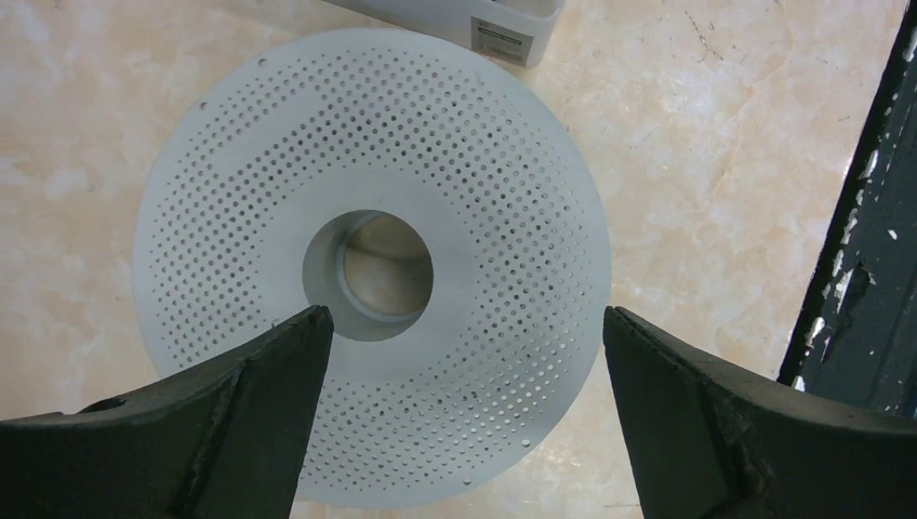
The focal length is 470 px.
Along the viewing direction, how far away is the pale perforated spool?
A. 7 inches
B. 16 inches
A.
Can you see if the pale perforated spool is left of the fingertips?
A. No
B. Yes
B.
